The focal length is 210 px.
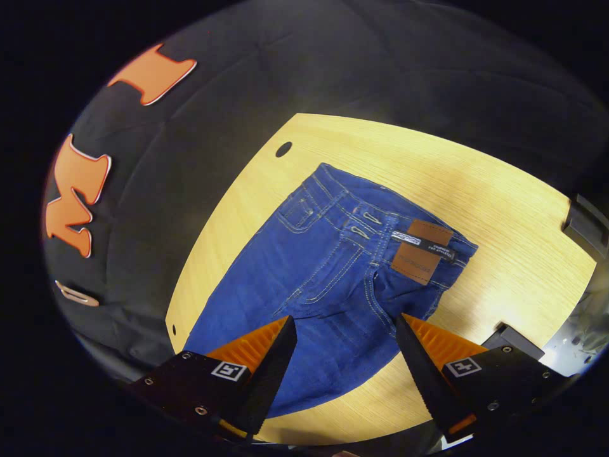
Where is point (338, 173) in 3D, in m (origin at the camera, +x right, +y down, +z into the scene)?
(0.053, -0.102, 0.317)

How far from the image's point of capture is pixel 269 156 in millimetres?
513

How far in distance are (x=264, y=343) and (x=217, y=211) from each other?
1.844 ft

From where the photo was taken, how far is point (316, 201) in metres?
0.314

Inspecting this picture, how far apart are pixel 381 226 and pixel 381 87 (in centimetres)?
57.5

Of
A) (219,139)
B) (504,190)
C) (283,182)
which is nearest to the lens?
(504,190)

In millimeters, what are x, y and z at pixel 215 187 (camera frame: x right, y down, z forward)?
(-276, -140, 568)

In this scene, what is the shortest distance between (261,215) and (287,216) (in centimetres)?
9.1

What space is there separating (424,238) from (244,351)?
17.2cm

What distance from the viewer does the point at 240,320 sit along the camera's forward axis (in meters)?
0.321

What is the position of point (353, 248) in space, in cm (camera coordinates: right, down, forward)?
(5.5, 2.6, 22.5)

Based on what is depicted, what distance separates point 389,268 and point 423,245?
0.137 ft

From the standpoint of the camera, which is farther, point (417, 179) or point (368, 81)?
point (368, 81)

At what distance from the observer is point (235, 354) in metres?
0.089

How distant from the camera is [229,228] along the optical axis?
484 millimetres

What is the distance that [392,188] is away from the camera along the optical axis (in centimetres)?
24.7

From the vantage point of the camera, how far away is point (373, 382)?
15.3 centimetres

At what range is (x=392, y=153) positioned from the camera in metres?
0.269

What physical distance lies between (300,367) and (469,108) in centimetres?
81.9

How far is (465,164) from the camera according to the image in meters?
0.188

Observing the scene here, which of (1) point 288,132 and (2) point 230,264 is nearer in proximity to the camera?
(2) point 230,264

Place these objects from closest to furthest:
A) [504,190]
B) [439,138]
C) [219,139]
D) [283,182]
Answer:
[504,190] < [439,138] < [283,182] < [219,139]

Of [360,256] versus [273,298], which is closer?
[360,256]
